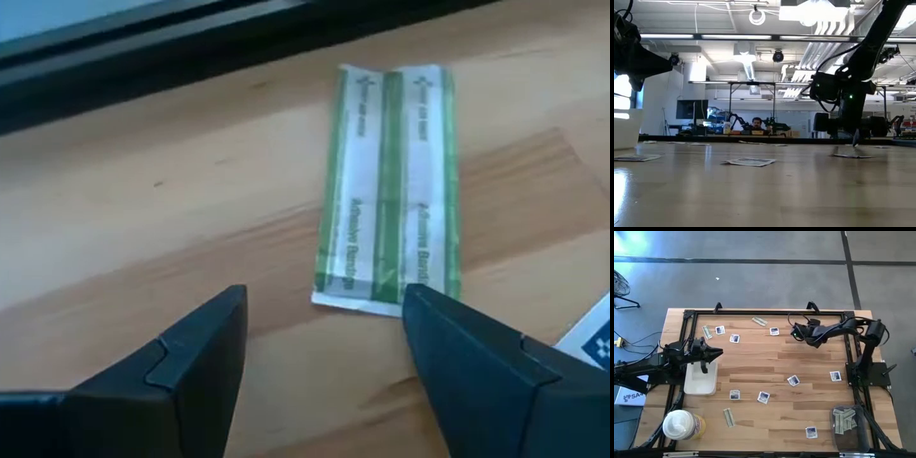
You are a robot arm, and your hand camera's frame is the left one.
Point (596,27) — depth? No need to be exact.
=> About 16 centimetres.
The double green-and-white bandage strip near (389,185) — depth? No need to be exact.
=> About 13 centimetres.
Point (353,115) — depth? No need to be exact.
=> About 14 centimetres.
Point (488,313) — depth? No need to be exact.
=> About 12 centimetres.
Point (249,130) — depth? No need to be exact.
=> About 14 centimetres.
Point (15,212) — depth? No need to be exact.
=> About 13 centimetres.
